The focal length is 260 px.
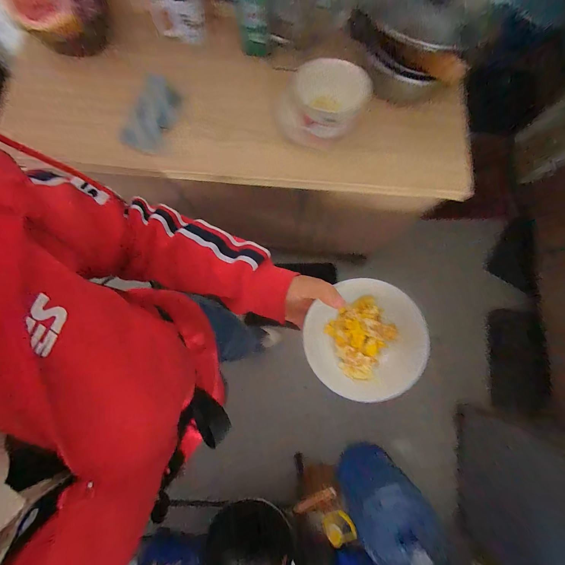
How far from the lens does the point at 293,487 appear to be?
3.680 ft

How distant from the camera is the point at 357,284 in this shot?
10.94 inches

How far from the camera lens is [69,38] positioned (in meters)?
0.601

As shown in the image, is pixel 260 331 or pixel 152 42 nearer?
pixel 152 42

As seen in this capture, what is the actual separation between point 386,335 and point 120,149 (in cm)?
73.2

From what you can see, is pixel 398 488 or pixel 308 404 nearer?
pixel 398 488

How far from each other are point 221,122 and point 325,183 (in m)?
0.326

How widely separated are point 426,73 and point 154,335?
71.2 cm

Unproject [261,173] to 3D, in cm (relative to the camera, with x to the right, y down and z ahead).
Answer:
(-5.4, -27.7, 65.2)

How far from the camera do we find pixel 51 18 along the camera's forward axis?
59.5 cm

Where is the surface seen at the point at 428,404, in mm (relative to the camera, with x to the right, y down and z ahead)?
(761, 636, 1332)

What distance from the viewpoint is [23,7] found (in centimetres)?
62.8

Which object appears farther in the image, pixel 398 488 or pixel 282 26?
pixel 398 488

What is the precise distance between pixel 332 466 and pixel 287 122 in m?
1.360

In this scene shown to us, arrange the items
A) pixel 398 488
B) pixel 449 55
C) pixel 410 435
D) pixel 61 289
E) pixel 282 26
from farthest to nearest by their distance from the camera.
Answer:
pixel 410 435
pixel 398 488
pixel 282 26
pixel 449 55
pixel 61 289

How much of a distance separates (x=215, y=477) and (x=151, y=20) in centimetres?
169.9

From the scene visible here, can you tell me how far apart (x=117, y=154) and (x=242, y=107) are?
340mm

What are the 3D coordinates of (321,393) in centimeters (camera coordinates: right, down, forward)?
(21.4, 60.9, 139.8)

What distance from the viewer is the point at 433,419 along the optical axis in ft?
4.197

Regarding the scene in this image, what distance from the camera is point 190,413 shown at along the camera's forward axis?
0.361 meters

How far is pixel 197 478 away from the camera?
3.904 ft

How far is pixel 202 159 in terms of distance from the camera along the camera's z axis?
2.121ft

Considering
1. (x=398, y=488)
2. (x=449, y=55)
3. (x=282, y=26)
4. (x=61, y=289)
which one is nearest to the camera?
(x=61, y=289)
